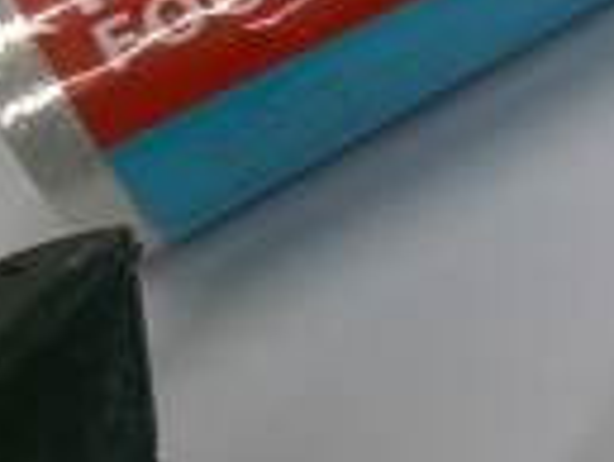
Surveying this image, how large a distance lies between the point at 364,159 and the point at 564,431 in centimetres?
7.1

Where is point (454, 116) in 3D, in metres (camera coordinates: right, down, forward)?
(0.030, -0.023, 0.204)

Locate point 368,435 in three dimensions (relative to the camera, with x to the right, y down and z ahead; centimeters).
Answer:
(1.0, 3.3, 16.7)

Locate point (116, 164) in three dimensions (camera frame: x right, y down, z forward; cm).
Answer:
(-3.0, -1.1, 18.0)

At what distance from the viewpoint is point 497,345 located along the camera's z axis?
0.169m

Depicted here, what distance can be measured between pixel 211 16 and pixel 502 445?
3.29 inches

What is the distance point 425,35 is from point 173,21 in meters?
0.043

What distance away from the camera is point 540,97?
0.199 m

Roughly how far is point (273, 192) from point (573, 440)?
0.080m

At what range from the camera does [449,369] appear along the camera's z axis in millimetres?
169

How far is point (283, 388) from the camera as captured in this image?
17.8 cm

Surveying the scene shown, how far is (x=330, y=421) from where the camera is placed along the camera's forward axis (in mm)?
171

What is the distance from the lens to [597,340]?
0.164m

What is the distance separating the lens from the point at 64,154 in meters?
0.178

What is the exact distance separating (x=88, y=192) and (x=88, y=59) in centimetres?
2.3

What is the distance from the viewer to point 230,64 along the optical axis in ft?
0.579

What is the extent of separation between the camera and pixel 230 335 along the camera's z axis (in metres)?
0.188

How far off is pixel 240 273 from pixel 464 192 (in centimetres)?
4.4
